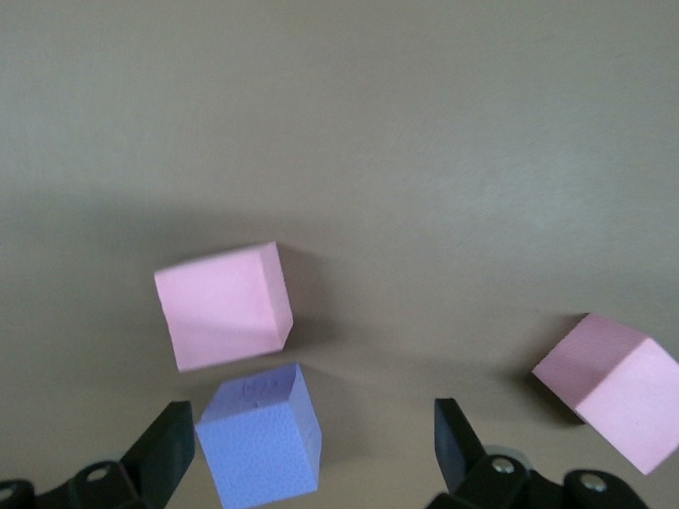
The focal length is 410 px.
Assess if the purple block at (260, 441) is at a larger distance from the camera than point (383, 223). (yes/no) no
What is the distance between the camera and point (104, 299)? 11.5 inches
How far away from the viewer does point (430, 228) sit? 11.2 inches
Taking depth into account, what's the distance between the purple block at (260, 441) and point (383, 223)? 6.2 inches
